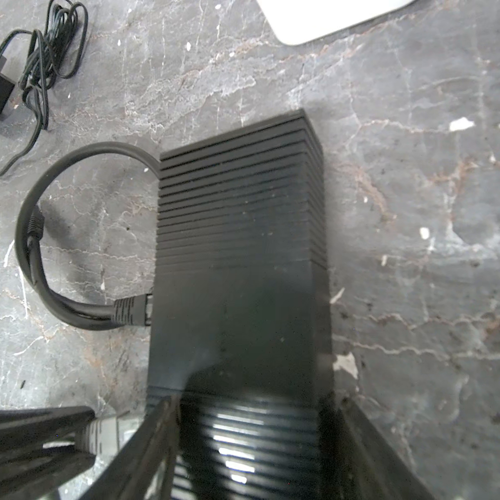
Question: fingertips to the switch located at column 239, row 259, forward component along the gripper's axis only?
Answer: 0.02 meters along the approach axis.

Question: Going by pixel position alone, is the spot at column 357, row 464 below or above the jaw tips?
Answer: In the picture, the spot at column 357, row 464 is below the jaw tips.

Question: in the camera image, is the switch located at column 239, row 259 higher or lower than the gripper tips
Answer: In the camera image, the switch located at column 239, row 259 appears higher than the gripper tips.

